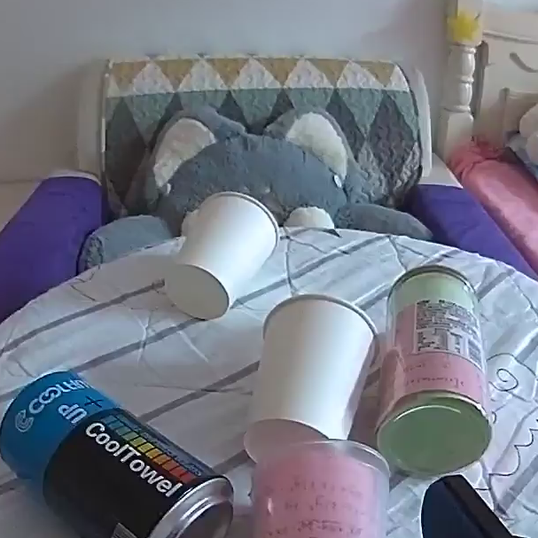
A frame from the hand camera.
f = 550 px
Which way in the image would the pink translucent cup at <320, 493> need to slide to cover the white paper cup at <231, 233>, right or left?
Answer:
left
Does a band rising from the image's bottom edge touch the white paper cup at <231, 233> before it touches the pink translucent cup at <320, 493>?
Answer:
no
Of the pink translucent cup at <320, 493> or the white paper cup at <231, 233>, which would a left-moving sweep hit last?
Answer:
the white paper cup
